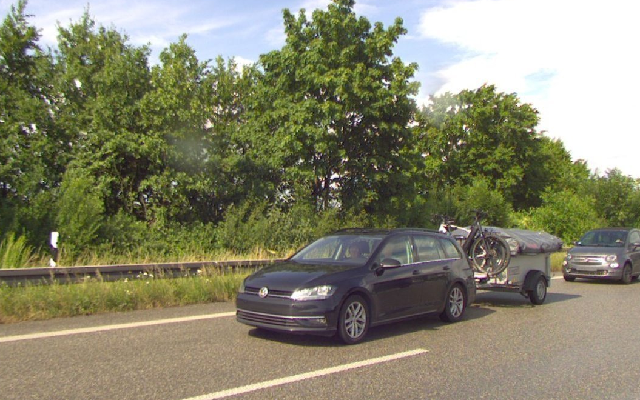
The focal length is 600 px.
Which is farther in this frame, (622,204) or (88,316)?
(622,204)

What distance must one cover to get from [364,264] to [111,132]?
1130 cm

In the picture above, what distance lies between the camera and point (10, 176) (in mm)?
17945

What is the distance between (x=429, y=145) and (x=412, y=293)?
32512 millimetres

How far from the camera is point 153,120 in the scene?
17.2 metres

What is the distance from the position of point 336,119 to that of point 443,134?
1731cm

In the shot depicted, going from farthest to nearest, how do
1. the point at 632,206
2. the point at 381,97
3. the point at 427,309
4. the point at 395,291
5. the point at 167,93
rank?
the point at 632,206
the point at 381,97
the point at 167,93
the point at 427,309
the point at 395,291

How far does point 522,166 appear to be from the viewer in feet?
114

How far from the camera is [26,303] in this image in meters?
9.16

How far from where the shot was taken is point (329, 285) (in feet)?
25.0

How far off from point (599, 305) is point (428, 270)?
464cm

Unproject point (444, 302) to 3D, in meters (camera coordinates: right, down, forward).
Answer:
(1.83, 1.47, 9.18)

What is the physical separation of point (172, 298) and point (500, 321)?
568 centimetres

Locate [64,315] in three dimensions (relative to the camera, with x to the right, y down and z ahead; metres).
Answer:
(-4.12, 1.79, 9.28)

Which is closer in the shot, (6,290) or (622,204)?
(6,290)

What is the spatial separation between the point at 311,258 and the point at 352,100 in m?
10.9

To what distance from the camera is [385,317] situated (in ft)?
26.7

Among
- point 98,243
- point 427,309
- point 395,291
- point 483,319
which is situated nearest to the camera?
point 395,291

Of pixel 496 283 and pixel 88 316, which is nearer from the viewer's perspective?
pixel 88 316

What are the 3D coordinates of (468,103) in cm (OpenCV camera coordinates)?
(818, -517, 3513)

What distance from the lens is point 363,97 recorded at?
18.5 meters

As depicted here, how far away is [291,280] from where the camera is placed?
7.60 metres

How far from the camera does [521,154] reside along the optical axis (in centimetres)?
3685
